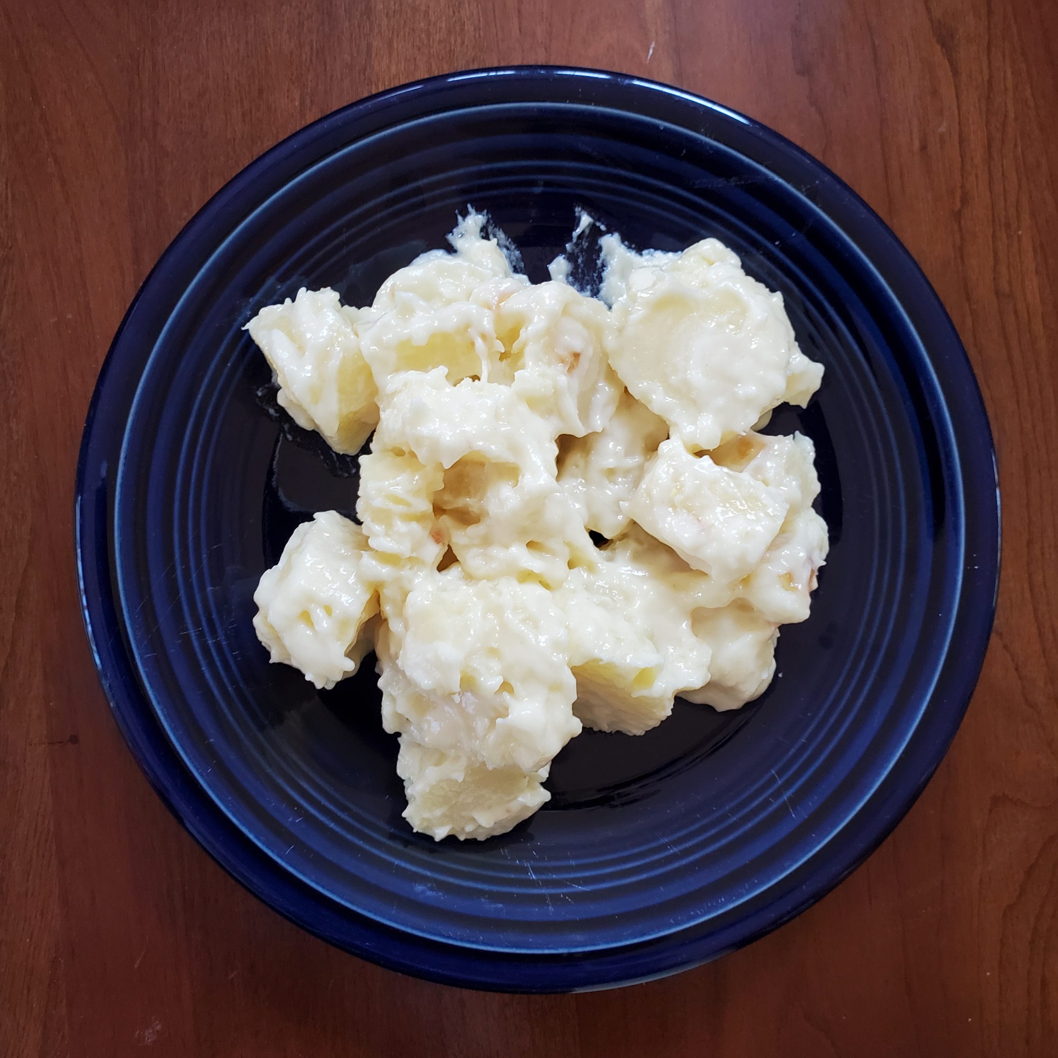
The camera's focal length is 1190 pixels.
Q: How wide is the dark blue ceramic bowl at [617, 798] from the gripper's point of view? (in m) Round it.
A: About 0.19 meters.
